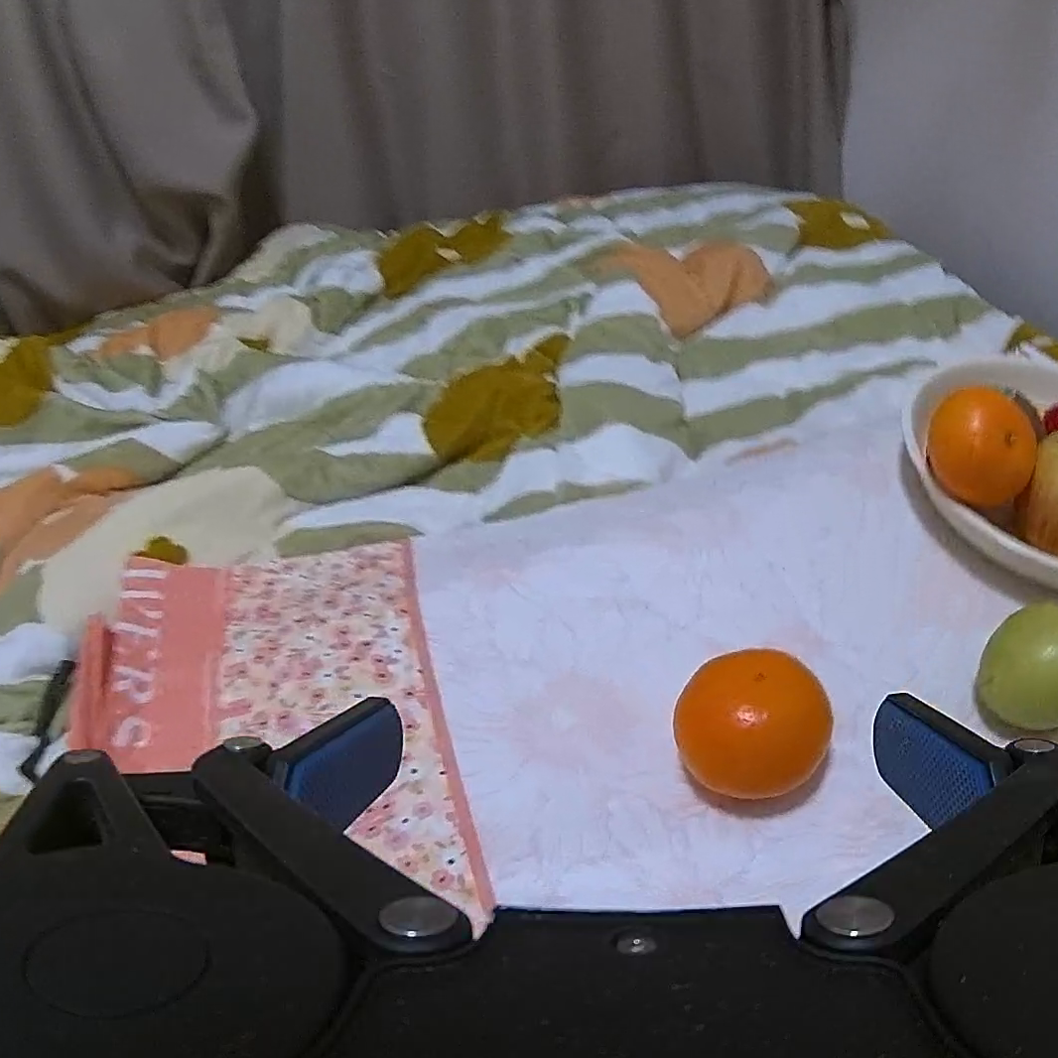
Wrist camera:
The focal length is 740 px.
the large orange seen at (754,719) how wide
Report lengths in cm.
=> 5.9 cm
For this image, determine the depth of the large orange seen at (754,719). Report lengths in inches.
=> 9.9 in
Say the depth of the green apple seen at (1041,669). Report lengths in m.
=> 0.262 m
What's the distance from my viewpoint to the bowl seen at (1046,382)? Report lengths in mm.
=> 433 mm
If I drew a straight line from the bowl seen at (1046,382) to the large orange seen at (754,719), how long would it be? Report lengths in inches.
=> 13.3 in
